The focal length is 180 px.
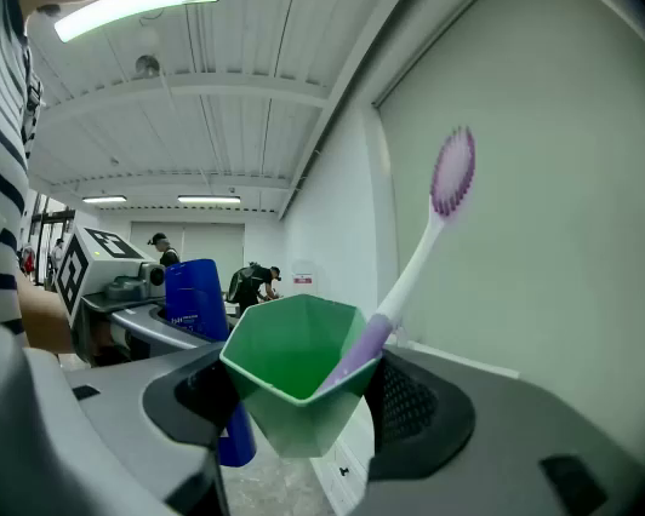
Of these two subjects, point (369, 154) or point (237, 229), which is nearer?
point (369, 154)

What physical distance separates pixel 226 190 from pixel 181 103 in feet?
6.682

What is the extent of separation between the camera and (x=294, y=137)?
6.548ft

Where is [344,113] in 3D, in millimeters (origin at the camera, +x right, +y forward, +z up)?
(236, 1450, 1354)

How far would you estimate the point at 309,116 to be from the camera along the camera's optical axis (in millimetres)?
1692

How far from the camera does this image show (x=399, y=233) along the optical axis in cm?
113.5

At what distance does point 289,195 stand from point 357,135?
2.104m

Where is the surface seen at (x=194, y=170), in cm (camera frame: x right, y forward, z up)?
(-199.3, 231.0, 139.3)

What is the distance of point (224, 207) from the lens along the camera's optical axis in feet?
12.747

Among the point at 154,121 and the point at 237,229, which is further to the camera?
the point at 237,229

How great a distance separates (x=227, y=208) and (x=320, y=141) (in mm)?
2967

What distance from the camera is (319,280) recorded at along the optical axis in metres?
1.984

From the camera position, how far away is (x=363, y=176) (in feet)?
4.031

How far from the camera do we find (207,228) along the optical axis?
3.843 meters

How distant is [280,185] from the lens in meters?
2.937

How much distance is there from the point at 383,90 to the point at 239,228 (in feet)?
12.945

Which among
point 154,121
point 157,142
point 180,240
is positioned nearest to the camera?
point 154,121

